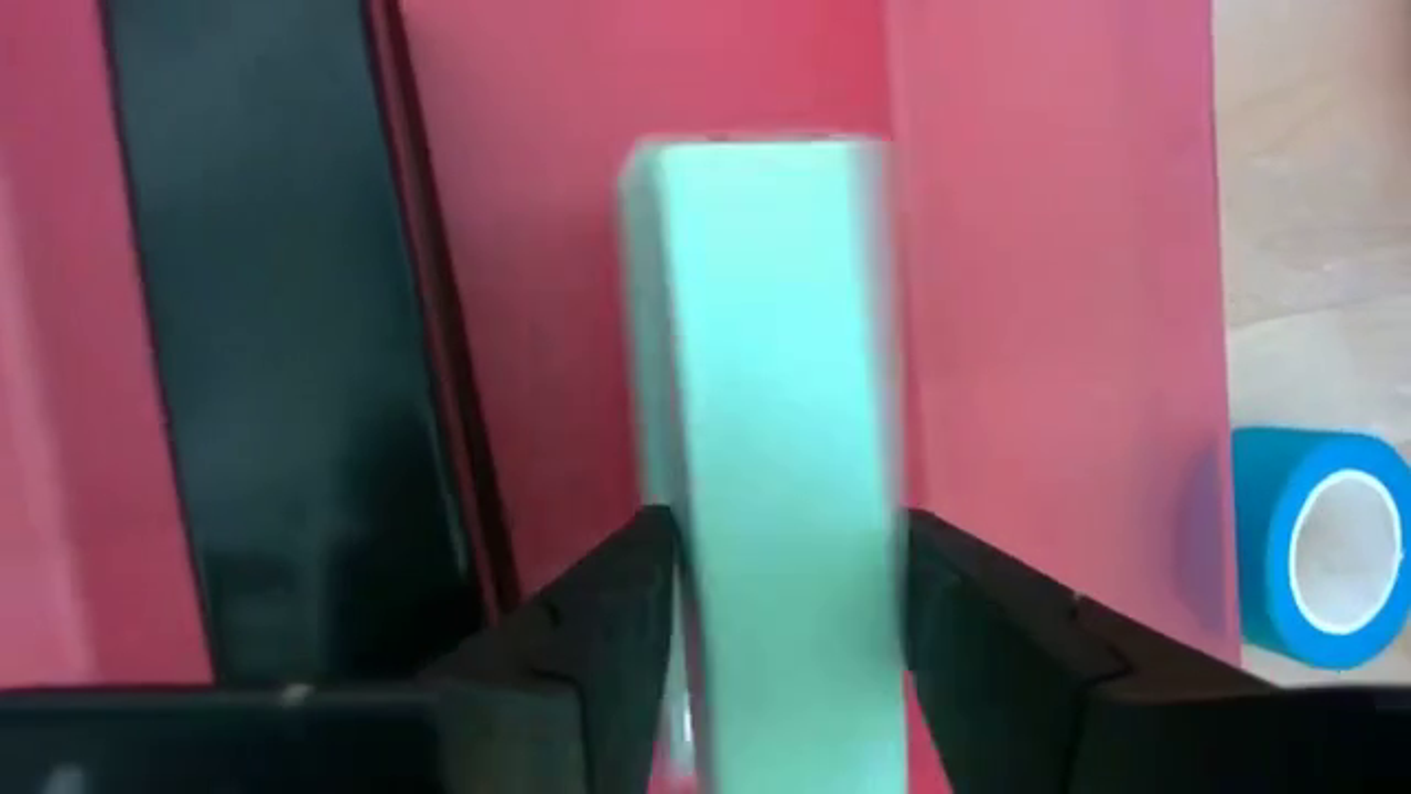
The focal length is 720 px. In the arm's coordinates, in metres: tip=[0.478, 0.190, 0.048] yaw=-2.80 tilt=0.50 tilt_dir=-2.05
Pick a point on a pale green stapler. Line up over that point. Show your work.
Pale green stapler: at (759, 420)
Where the gripper would land: (777, 529)
Gap right in the picture ≈ -0.009 m
Gap up in the picture ≈ 0.018 m
Picture right, in the arm's axes = (cos(yaw), sin(yaw)) = (cos(-2.80), sin(-2.80)) = (-0.942, -0.335)
Picture up, in the arm's axes = (-sin(yaw), cos(yaw)) = (0.335, -0.942)
Move = gap right * picture right + gap up * picture up = -0.009 * (-0.942, -0.335) + 0.018 * (0.335, -0.942) = (0.015, -0.014) m
New position = tip + move = (0.478, 0.190) + (0.015, -0.014) = (0.493, 0.176) m
Distance to move = sqrt(0.015^2 + (-0.014)^2) = 0.021 m
Lined up before moving (within 0.02 m)? 0.021 >= 0.02, so no
